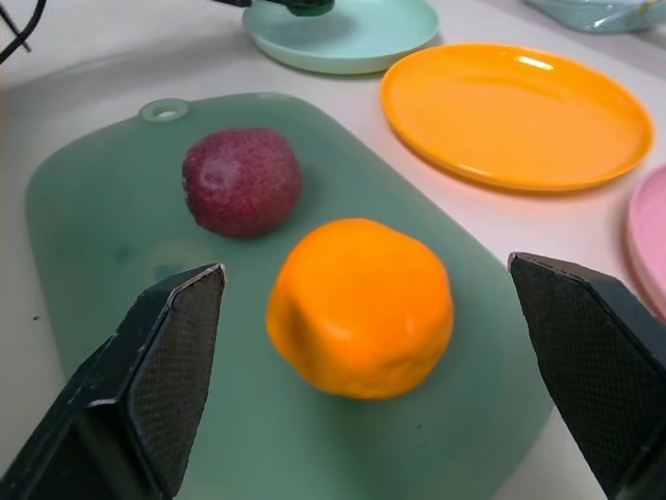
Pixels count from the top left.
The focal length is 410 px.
What is the distance between the camera and the smooth orange ball at (360,307)?

It's roughly 0.139 meters from the lens.

Can I get the width of the smooth orange ball at (360,307)?

Something like 0.068 meters.

